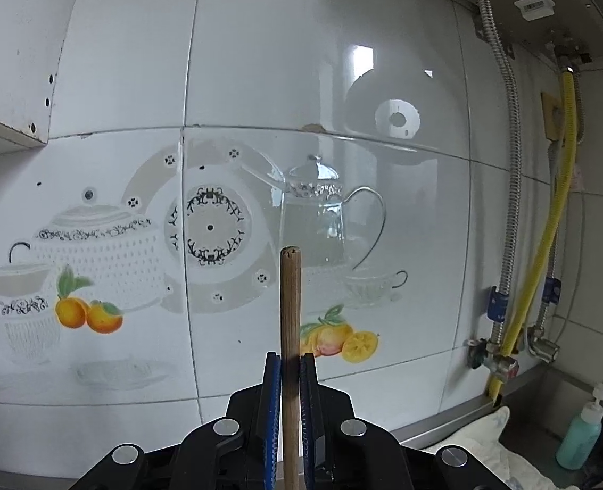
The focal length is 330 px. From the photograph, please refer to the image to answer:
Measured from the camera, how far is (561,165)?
1.123ft

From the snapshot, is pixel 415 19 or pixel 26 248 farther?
pixel 415 19

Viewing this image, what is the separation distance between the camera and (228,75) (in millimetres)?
258

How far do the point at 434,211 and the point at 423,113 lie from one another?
114mm

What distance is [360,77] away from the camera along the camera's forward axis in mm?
302

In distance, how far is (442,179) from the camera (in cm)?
35.2

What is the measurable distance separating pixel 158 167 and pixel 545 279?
0.549 metres

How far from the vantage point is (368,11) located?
0.296 metres

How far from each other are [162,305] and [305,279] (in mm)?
133

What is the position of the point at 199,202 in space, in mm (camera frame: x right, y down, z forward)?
(-84, -36, 264)

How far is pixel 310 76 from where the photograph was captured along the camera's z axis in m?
0.284

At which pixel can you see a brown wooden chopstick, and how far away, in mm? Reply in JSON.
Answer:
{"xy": [290, 399], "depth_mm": 109}

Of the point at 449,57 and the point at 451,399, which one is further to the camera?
the point at 451,399

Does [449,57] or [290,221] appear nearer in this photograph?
[290,221]

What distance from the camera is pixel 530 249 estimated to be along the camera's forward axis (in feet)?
1.447

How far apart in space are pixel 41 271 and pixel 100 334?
0.079 m

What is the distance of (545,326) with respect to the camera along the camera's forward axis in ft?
1.655

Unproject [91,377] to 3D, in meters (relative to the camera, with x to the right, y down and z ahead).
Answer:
(-0.196, 0.119, 0.242)
